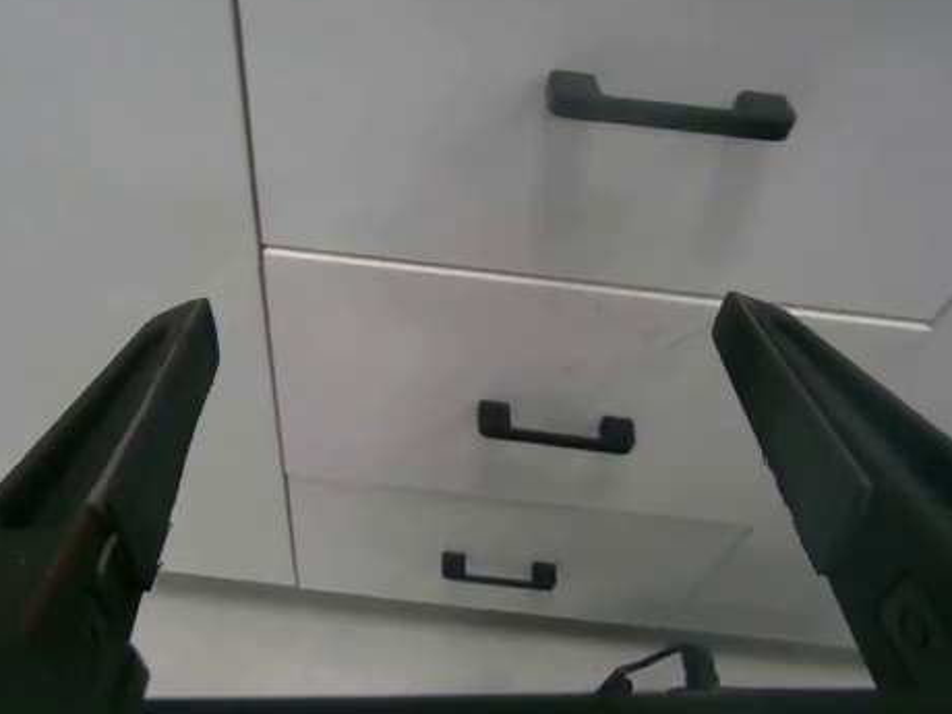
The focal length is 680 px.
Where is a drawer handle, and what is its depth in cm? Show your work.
Pixel: (760, 116)
Opposite edges: (547, 93), (792, 119)
Size in pixels = √((792 - 547)² + (119 - 93)²) = 246 px
True size ≈ 10.5 cm
Distance from the camera = focal length × true size / size in pixels = 680 × 10.5 / 246 = 29.0 cm
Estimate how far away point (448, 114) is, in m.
0.307
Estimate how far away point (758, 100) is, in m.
0.288
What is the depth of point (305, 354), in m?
0.430
